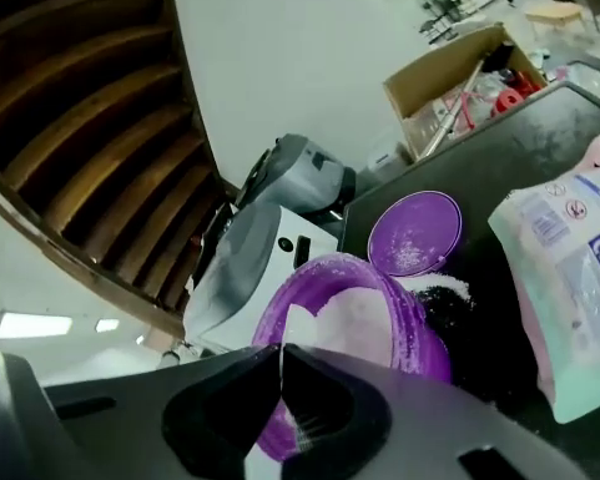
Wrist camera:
Camera-to-point (327, 244) range? Round it. That's 27 in.
From where the camera sits, does point (207, 258) lie nearer than point (227, 139)? yes
In this image, which is closer: point (235, 244) or point (256, 216)? Point (235, 244) is closer.
closest to cam between point (216, 377) and point (205, 160)? Point (216, 377) is nearer.
Taking depth into account, what's the distance between point (216, 377) and point (205, 160)? Round it. Just about 70 in.
distance from point (327, 244) to point (227, 139)? Round it. roughly 49 in
